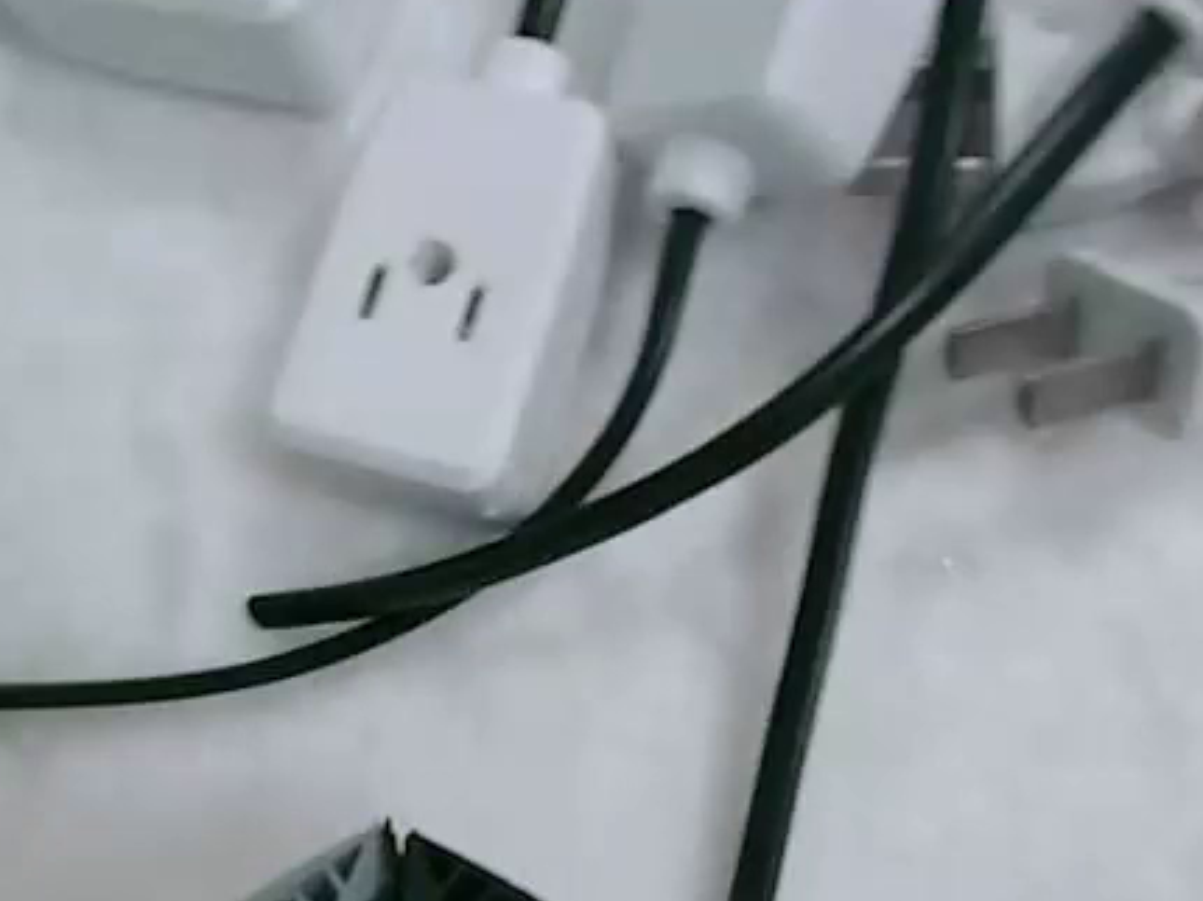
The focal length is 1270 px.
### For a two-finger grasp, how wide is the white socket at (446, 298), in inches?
1.1 inches

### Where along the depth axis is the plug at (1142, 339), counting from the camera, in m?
0.116 metres

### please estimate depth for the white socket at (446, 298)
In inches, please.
4.9 inches

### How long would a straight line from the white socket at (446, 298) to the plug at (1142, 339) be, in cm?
6.4 centimetres

